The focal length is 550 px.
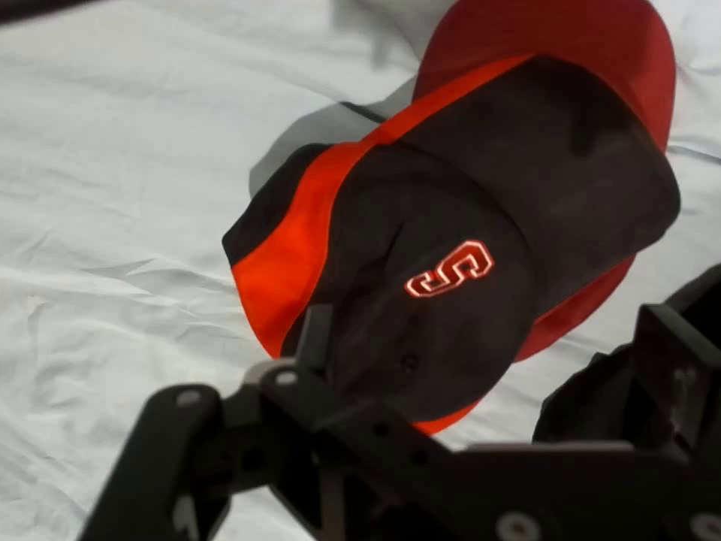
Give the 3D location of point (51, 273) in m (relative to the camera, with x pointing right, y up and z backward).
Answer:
(-0.265, -0.002, -0.488)

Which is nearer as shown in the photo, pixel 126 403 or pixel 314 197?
pixel 314 197

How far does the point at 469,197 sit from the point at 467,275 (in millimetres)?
40

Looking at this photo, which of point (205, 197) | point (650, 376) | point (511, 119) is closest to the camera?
point (650, 376)

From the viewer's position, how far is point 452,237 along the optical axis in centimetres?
27.4

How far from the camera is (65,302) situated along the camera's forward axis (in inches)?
19.63

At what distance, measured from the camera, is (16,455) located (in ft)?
2.002

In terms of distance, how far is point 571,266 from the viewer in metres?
0.288

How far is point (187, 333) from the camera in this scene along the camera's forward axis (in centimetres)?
47.8

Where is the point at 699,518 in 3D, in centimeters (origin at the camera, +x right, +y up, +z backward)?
(4.3, -3.2, -6.9)

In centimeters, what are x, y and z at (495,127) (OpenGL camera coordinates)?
(6.6, 7.0, -26.8)

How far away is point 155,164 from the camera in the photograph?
0.413m

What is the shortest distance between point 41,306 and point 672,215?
1.664 ft

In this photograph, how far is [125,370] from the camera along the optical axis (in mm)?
515

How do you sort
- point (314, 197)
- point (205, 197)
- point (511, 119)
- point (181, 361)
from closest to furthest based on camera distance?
point (511, 119) → point (314, 197) → point (205, 197) → point (181, 361)

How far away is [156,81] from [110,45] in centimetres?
3.8

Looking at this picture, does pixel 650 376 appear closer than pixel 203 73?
Yes

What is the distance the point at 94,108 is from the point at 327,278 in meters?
0.235

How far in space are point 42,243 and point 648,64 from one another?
1.539 ft

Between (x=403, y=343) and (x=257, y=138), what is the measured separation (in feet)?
0.597

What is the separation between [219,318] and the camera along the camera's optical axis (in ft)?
1.514

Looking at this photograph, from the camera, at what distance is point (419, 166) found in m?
0.277

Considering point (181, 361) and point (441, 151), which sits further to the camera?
point (181, 361)
